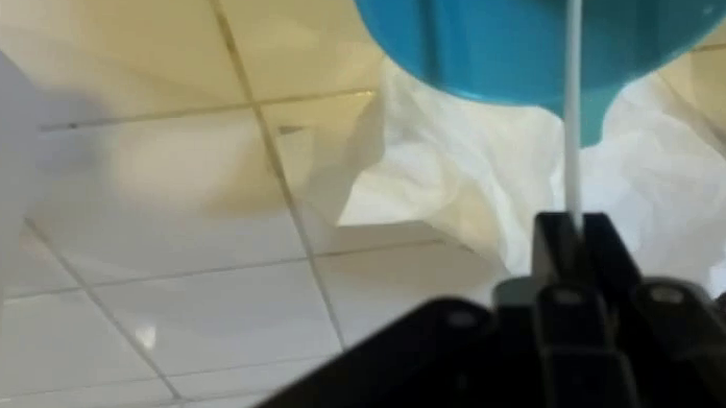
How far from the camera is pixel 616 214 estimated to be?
314 millimetres

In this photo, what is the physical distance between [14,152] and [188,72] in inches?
2.47

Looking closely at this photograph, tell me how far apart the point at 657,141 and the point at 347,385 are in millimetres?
228

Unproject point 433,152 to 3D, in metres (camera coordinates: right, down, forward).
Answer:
(0.025, -0.018, 0.269)

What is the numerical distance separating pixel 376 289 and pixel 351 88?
6.33 inches

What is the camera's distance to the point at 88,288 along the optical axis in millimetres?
399

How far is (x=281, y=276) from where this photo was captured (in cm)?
40.5

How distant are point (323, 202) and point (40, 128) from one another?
0.359ft

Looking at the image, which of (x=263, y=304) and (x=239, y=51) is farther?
(x=263, y=304)

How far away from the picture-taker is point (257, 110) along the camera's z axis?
29.9 centimetres

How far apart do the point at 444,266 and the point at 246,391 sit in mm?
187

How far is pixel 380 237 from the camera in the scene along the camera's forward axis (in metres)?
0.377

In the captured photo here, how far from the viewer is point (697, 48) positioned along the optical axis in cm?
28.4

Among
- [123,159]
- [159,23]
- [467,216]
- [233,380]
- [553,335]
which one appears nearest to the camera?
[553,335]

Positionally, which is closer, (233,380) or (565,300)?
(565,300)

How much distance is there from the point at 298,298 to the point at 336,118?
15.3 centimetres

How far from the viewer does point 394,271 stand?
0.405m

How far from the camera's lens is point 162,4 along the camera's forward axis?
0.847 feet

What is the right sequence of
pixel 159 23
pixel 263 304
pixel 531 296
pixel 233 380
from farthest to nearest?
pixel 233 380, pixel 263 304, pixel 159 23, pixel 531 296

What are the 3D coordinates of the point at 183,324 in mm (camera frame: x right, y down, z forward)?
(-98, 66, 438)

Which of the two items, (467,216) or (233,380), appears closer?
(467,216)

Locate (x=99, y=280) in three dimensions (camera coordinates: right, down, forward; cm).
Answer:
(-12.9, 3.7, 39.5)

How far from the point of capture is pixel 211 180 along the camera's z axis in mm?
336
